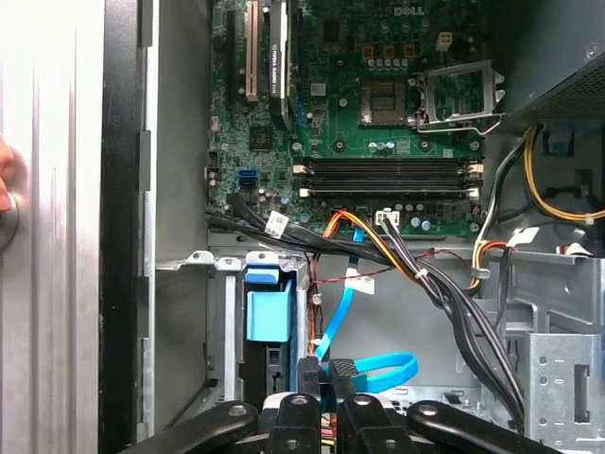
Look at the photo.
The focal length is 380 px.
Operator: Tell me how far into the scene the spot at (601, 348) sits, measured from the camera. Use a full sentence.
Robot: From the viewpoint of this photo, the spot at (601, 348) is 18.1 centimetres away.
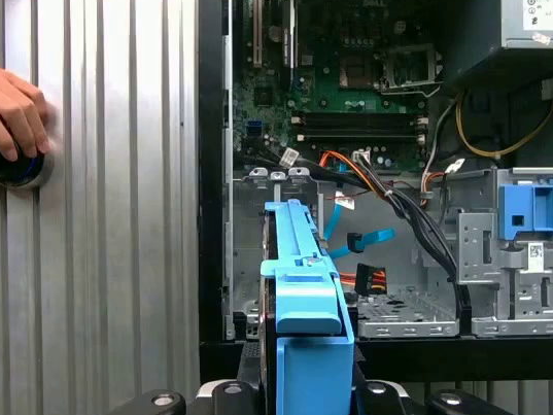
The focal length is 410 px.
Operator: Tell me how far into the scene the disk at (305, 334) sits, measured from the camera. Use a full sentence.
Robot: From the viewpoint of this photo, the disk at (305, 334) is 10.6 centimetres away.
